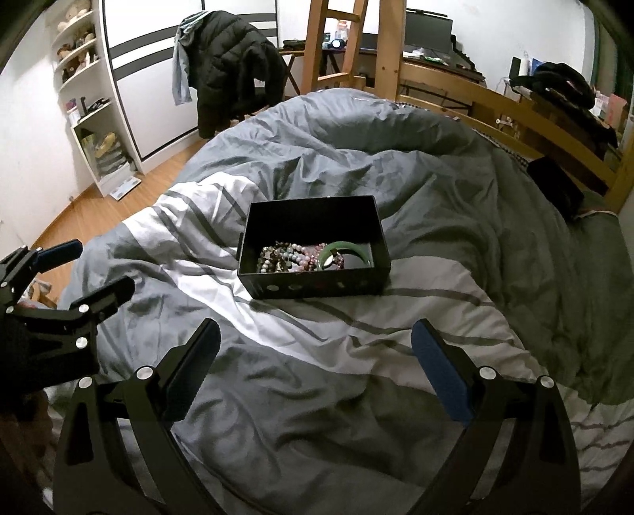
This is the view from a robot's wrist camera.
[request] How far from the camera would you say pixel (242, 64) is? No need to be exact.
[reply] 93 cm
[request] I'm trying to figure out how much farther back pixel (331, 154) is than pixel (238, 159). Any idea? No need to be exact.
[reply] 7 cm
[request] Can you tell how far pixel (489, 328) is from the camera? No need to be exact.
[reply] 22 cm
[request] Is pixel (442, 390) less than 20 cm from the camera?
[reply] yes
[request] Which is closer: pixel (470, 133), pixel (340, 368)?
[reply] pixel (340, 368)
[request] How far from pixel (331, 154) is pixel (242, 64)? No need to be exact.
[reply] 100 cm
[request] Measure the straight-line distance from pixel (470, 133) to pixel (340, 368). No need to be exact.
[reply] 55 cm
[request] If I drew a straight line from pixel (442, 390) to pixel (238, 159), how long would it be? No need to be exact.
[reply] 44 cm
